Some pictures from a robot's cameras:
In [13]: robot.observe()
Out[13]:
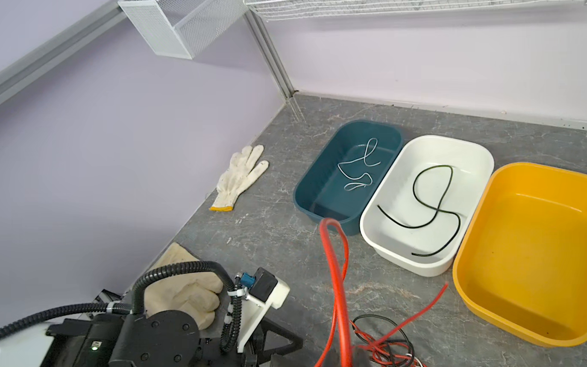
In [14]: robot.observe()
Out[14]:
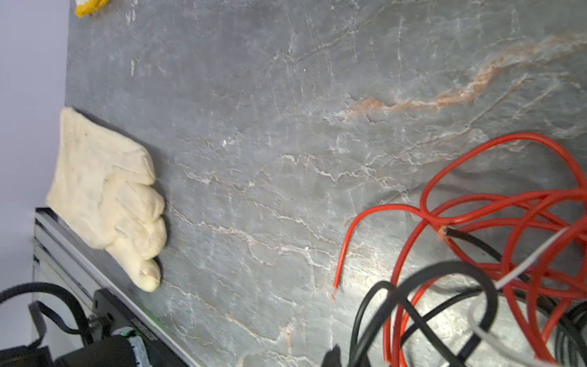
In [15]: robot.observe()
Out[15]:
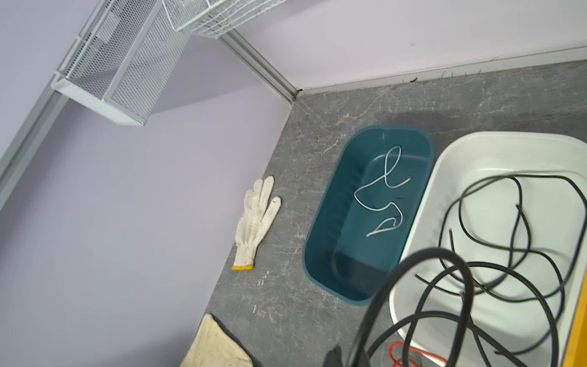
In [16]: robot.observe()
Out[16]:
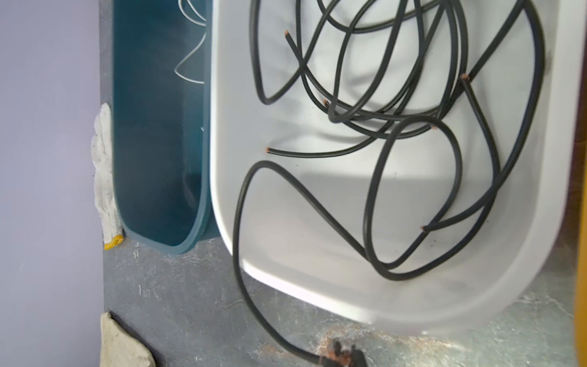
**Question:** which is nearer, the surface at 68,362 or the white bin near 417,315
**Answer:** white bin near 417,315

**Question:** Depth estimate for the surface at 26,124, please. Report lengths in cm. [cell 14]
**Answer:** 47.9

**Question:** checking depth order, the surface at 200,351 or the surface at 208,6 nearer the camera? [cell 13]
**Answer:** surface at 200,351

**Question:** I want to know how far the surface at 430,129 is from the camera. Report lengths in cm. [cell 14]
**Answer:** 15.0

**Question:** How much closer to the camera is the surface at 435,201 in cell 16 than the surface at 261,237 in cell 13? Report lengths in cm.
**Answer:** 51.0

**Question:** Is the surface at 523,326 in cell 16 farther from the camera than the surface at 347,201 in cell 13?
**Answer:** No.

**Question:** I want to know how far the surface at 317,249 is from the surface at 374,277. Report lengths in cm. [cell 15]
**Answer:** 10.0

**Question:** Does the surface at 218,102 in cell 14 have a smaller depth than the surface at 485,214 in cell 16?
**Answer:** No.

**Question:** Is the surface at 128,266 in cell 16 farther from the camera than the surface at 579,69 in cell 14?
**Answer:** Yes.

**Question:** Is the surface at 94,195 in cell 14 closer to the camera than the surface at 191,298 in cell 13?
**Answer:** Yes.

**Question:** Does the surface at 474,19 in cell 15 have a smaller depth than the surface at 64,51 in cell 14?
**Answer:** Yes.

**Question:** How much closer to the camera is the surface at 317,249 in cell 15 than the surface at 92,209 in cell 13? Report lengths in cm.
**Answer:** 25.1

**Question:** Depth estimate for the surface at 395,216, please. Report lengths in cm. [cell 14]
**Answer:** 16.3

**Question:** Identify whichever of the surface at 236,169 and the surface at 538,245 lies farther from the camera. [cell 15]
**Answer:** surface at 236,169

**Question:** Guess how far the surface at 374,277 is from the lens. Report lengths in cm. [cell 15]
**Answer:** 40.6

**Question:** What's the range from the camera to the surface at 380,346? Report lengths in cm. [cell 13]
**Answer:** 40.2

